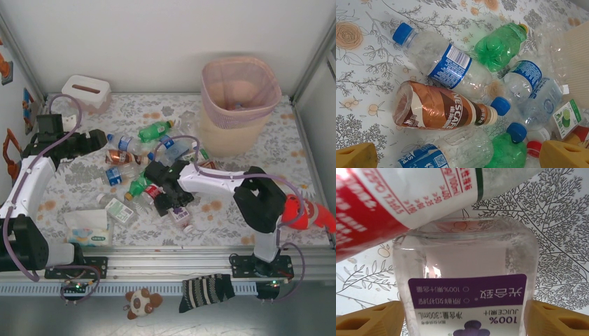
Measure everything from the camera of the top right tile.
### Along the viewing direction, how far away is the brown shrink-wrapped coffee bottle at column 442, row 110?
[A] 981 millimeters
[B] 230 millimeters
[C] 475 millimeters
[B] 230 millimeters

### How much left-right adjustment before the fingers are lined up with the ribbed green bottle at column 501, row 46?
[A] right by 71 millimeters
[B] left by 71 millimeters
[A] right by 71 millimeters

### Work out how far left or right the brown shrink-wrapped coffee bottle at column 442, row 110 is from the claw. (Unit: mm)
Left by 17 millimeters.

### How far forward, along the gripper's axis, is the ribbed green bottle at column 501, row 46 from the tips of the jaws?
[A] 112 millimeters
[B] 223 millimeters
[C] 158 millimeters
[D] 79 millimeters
[B] 223 millimeters

